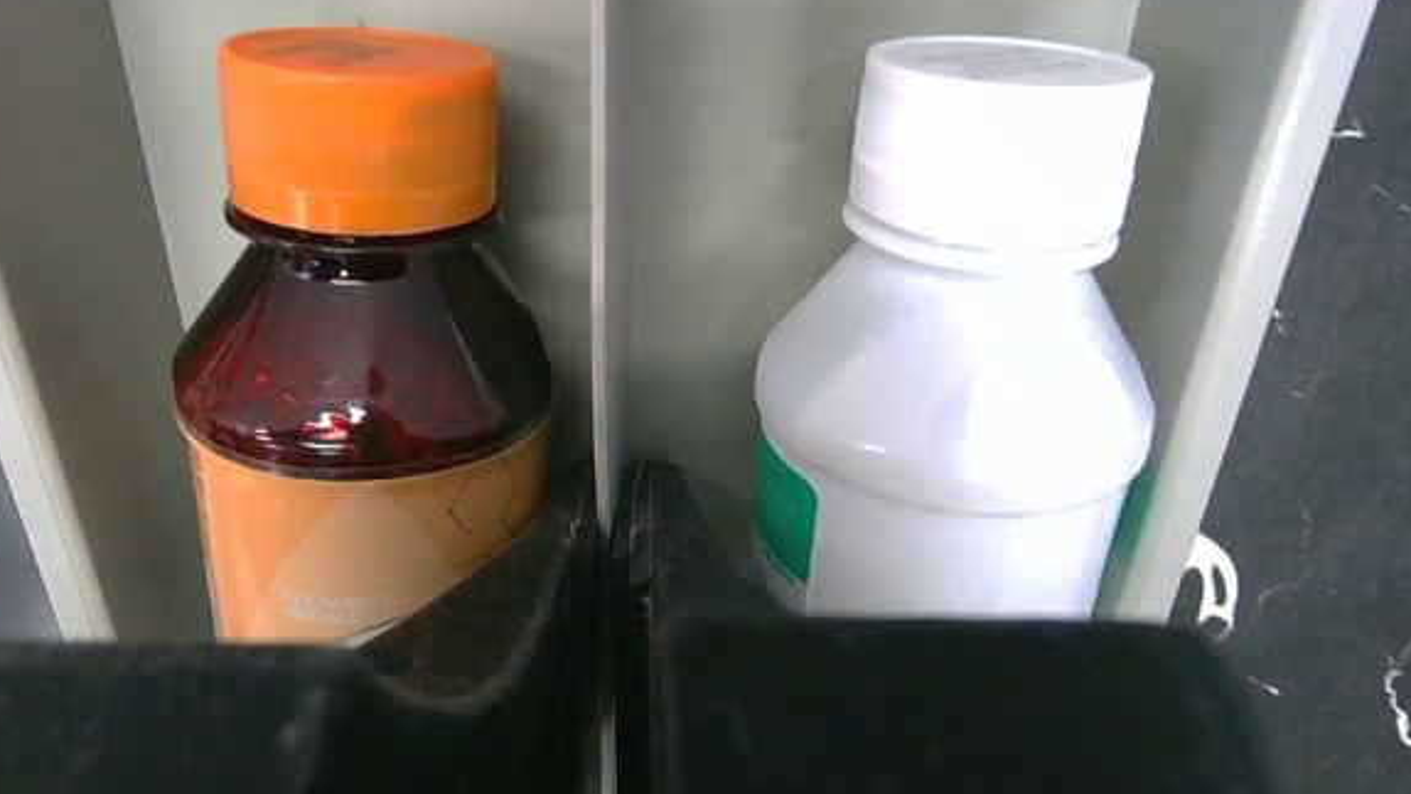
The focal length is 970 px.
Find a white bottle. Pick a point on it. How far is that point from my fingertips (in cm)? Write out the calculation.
Where the fingertips would meet: at (617, 479), depth: about 14.9 cm
White bottle: at (955, 404), depth: about 11.7 cm
Forward = object depth - fingertip depth = 11.7 - 14.9 = -3.2 cm
Right of the fingertips: about 4.2 cm
Down from the fingertips: about -1.3 cm
Straight-line distance = sqrt(forward^2 + right^2 + down^2) = sqrt((-3.2)^2 + 4.2^2 + (-1.3)^2) = 5.4 cm
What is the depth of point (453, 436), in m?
0.122
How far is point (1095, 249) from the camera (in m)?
0.116
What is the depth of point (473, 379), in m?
0.125
